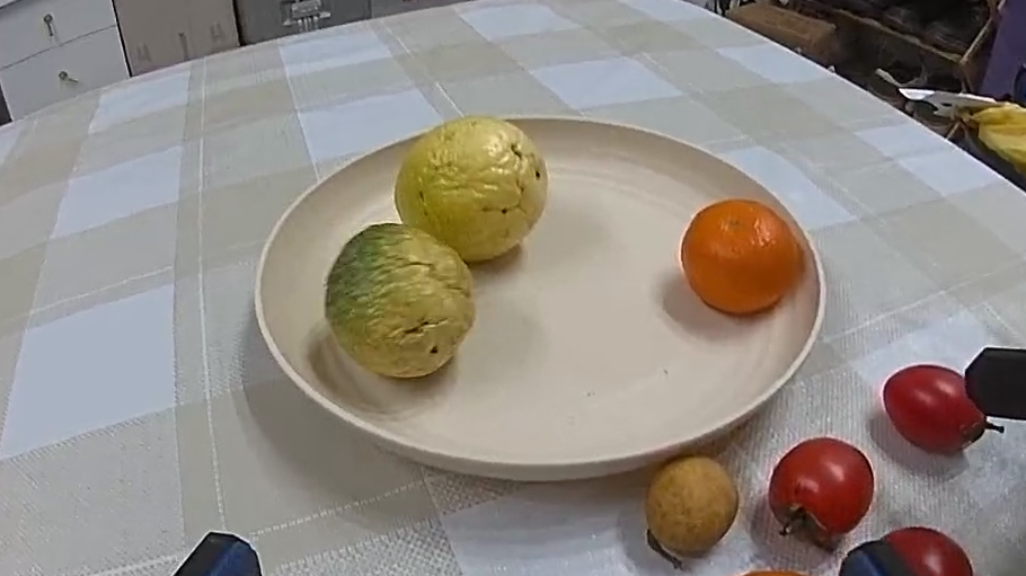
The plate at pixel (593, 362) is the destination. Which way should the green-yellow wrinkled fruit at pixel (398, 291) be pushed: left or right?
Right.
Is the green-yellow wrinkled fruit at pixel (398, 291) too wide to fit in a gripper that opens to 8.9 cm? Yes or no?
No.
